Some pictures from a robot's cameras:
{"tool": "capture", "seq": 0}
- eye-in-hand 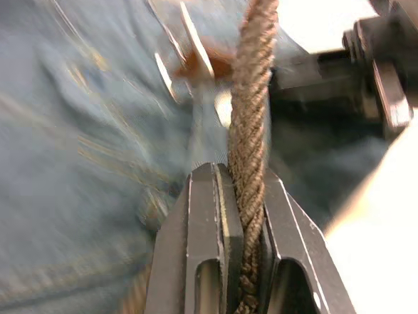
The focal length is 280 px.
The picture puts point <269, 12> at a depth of 7.3 cm.
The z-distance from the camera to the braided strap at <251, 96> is 7.1 cm.
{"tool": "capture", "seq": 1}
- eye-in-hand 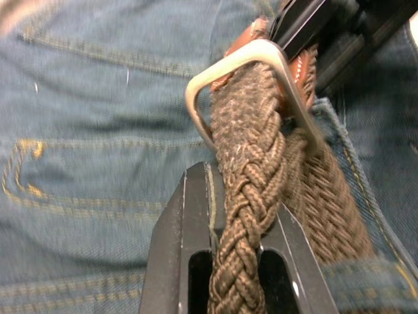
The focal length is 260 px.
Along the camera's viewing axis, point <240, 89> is 9.1 cm out.
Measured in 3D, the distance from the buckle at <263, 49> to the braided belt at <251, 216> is 5.4 cm.
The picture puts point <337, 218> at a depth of 8.9 cm.
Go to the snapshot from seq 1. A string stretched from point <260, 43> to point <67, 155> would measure 12.6 cm.
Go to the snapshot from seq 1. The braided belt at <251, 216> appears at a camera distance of 6.2 cm.
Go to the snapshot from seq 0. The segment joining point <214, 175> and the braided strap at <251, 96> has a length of 2.3 cm.
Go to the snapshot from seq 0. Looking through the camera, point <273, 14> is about 7.4 cm away.
